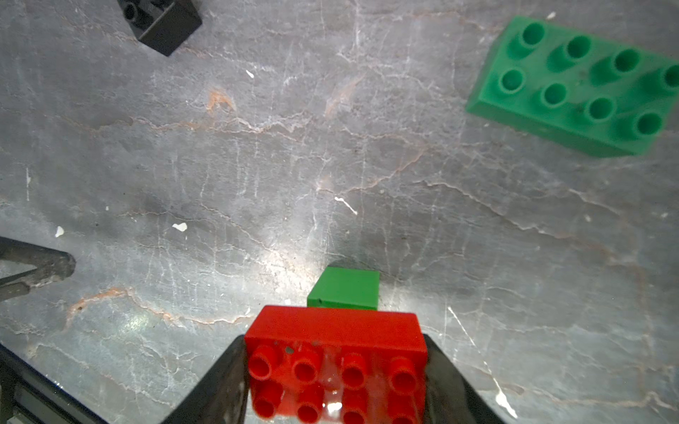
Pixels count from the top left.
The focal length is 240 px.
Need the closer of the red oblong lego brick at (336, 330) and the small green brick at (345, 288) to the camera. Answer in a sentence.
The red oblong lego brick is in front.

how far away is the green oblong brick at (576, 87) from the spot at pixel (463, 55)
Give it in mm. Roughly is fine. Tell me briefly.
Estimated: 47 mm.

Between the green oblong brick at (576, 87) and the spot at pixel (321, 240), what's closest to the camera? Answer in a sentence.
It's the green oblong brick at (576, 87).

What's the range from the camera to the spot at pixel (96, 200)? Give it in mm. Roughly is fine. Answer in a sentence.
It's roughly 177 mm from the lens.

